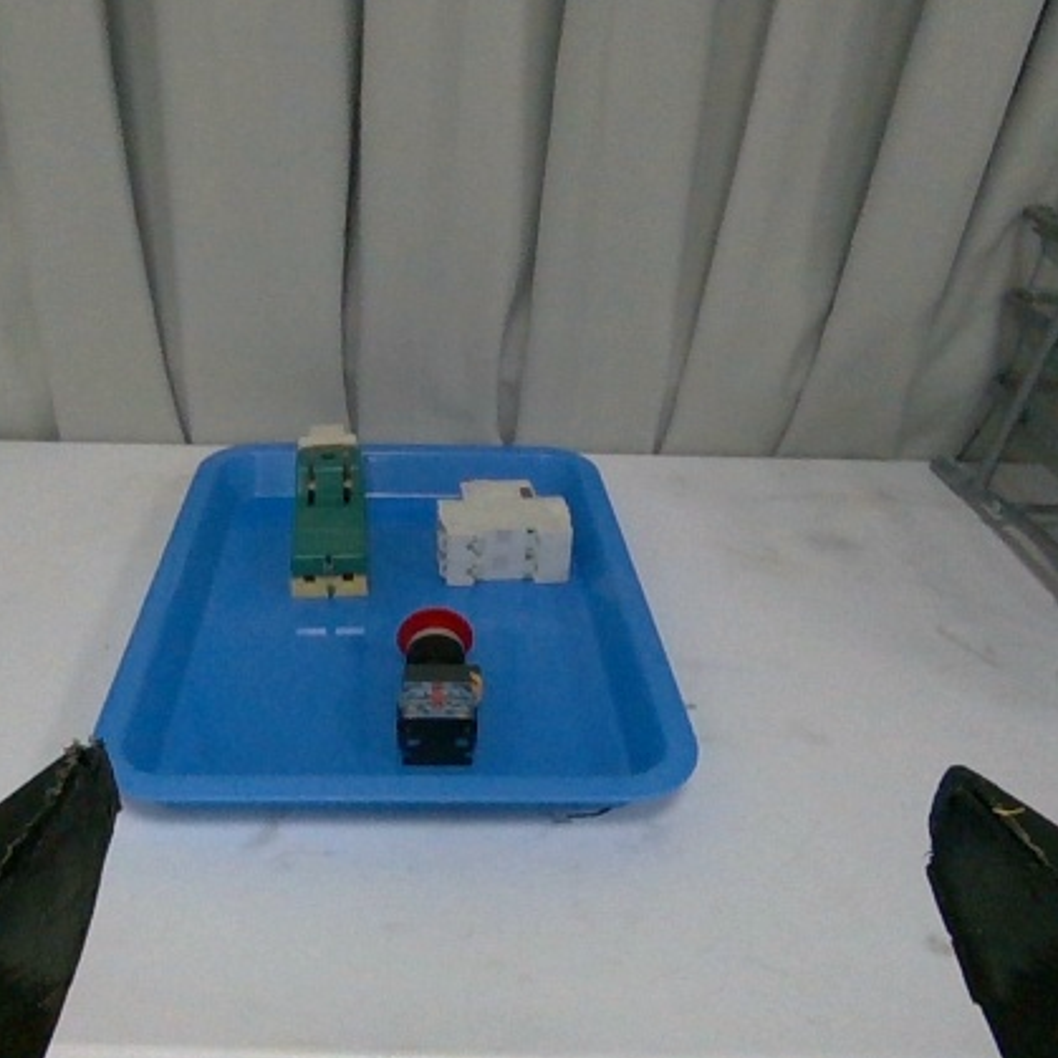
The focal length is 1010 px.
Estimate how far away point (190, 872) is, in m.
0.421
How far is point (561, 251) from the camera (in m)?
0.653
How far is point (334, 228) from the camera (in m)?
0.651
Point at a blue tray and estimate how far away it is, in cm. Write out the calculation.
Position in the image: (251, 695)
Edges: (136, 623), (656, 630)
Size in the image = √((656 − 136)² + (630 − 623)²) = 520 px
Physical size ≈ 26.5 cm
Depth = focal length × physical size / size in the image = 1010 × 26.5 / 520 = 51.5 cm
